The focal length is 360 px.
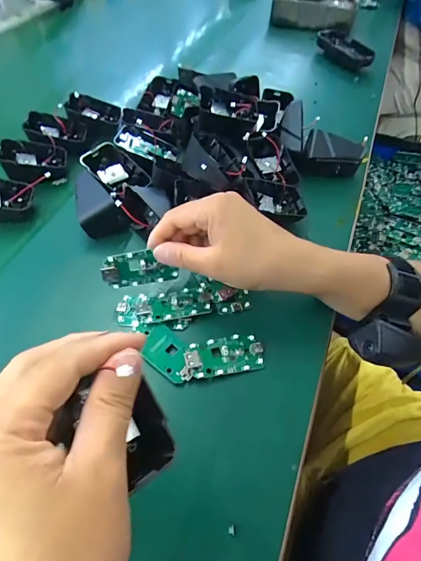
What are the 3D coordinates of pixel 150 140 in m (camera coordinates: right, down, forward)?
(-0.069, -0.162, 0.415)

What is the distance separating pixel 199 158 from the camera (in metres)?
0.37

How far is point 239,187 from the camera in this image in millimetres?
356

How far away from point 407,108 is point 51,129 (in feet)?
3.19

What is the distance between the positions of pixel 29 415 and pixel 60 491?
0.090 feet

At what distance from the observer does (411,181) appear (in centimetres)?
74.9

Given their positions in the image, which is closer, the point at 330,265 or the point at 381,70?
the point at 330,265

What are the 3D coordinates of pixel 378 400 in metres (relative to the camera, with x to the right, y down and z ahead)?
(0.191, 0.137, 0.414)

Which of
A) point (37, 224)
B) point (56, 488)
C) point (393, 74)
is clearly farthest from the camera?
point (393, 74)

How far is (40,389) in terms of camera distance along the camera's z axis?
0.13 meters

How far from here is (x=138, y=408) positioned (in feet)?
0.59

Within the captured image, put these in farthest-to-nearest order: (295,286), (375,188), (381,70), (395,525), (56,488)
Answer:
(375,188), (381,70), (295,286), (395,525), (56,488)

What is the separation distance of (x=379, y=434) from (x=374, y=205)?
440 mm

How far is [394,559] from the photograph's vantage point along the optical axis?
193 mm

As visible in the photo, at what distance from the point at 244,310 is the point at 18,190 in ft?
0.89

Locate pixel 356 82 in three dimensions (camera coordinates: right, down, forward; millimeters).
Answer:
(242, -328, 595)

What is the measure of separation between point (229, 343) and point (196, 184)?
0.541 ft

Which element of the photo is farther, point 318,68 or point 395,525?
point 318,68

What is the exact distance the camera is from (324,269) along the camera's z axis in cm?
27.4

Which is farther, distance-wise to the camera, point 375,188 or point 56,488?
point 375,188

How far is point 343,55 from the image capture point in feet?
2.04

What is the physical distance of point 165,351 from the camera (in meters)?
0.29

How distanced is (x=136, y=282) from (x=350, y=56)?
0.59 m
